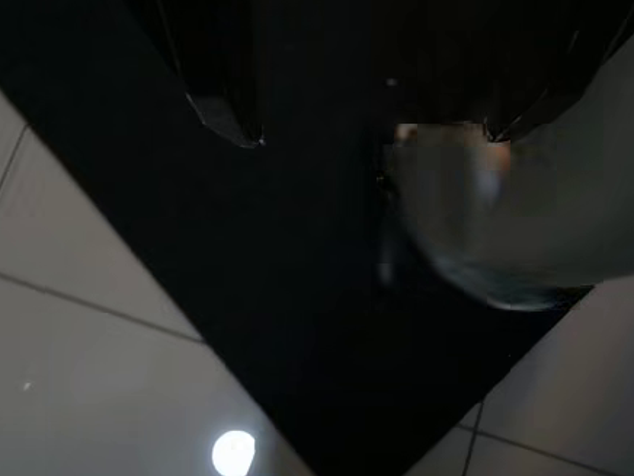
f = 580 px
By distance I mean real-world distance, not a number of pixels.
the point at (182, 331) distance from the point at (160, 323)	26 millimetres
estimated depth of the point at (160, 323)	652 millimetres
the point at (213, 371) depth from viewpoint	645 millimetres
the point at (477, 401) depth estimate	649 millimetres
